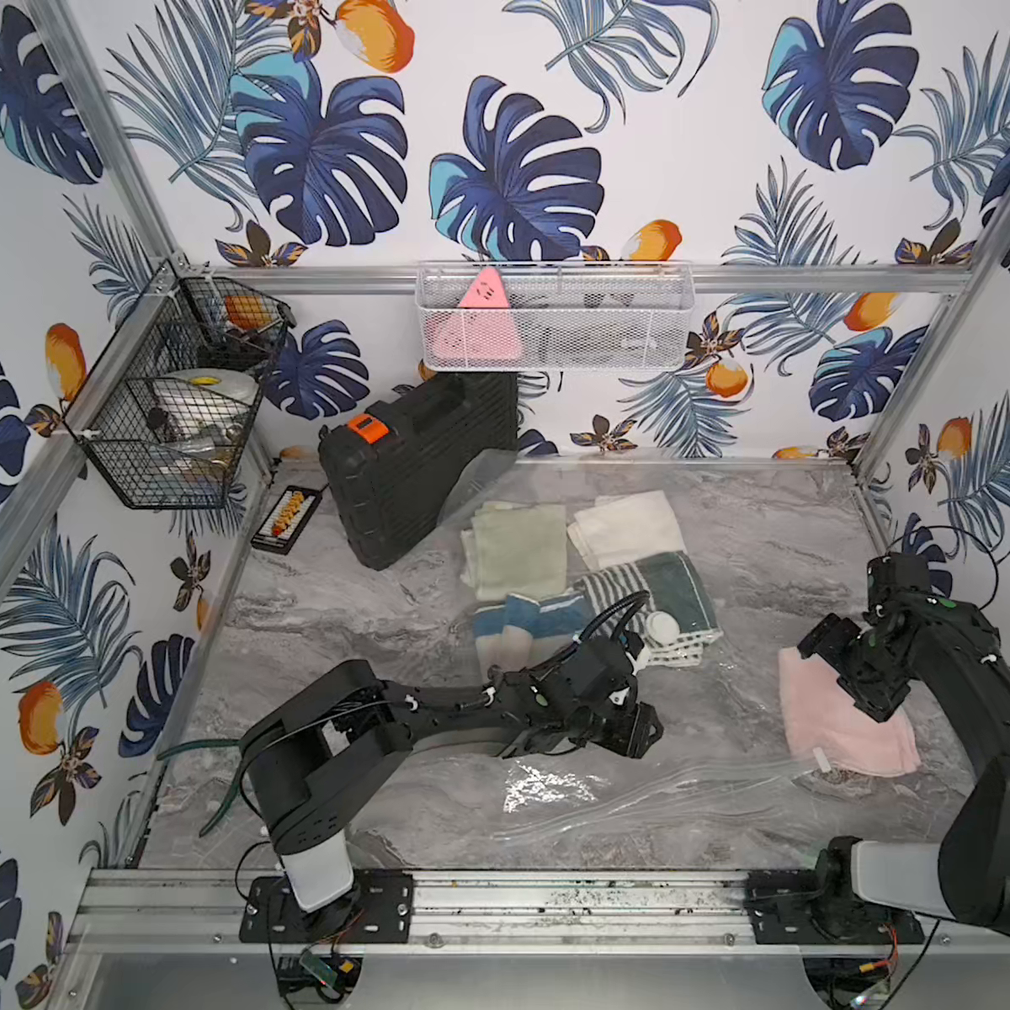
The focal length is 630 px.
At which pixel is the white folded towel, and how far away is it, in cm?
(619, 528), 111.9 cm
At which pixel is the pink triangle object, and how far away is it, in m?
(483, 326), 0.906 m
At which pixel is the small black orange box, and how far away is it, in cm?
(280, 529), 111.2 cm
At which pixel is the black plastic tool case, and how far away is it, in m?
(394, 469), 0.923 m
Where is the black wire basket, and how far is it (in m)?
(165, 418), 0.857 m
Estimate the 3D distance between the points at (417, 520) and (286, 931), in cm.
58.9
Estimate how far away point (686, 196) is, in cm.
87.0
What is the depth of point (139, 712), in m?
0.886
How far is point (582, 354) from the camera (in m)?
0.914
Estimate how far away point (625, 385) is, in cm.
113.5
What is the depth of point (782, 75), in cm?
76.1
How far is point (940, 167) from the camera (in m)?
0.843
